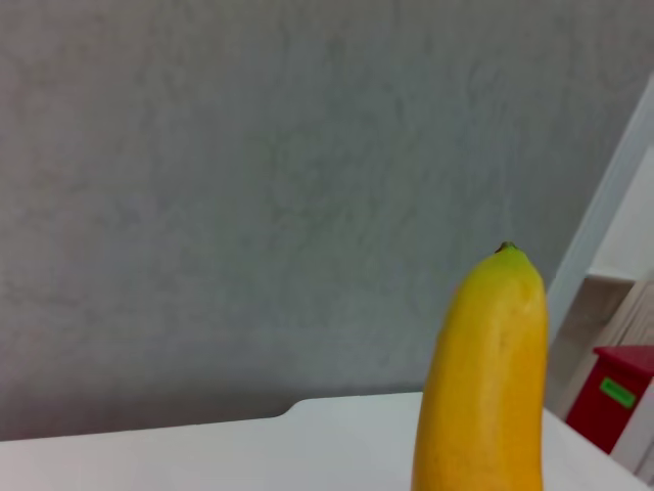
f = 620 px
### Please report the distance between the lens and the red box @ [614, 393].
Approximately 65.4 inches

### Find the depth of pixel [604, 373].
Approximately 66.8 inches

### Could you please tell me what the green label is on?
The green label is on a red object at the right.

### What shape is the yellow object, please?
Long and rounded, tapering at the top.

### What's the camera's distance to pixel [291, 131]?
Approximately 19.8 inches

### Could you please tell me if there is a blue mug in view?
No, there isn't.

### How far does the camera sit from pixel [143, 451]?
Approximately 19.3 inches

